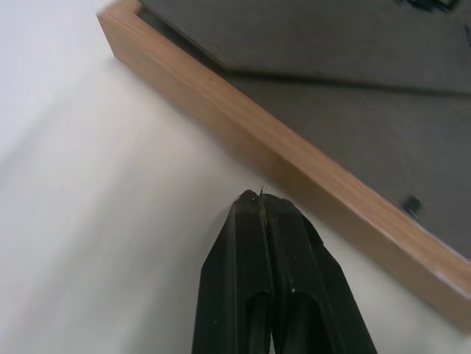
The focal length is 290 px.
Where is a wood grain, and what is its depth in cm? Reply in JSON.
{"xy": [429, 268], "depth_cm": 8.5}
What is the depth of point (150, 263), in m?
0.096
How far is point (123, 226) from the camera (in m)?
0.099
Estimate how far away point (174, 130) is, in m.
0.111
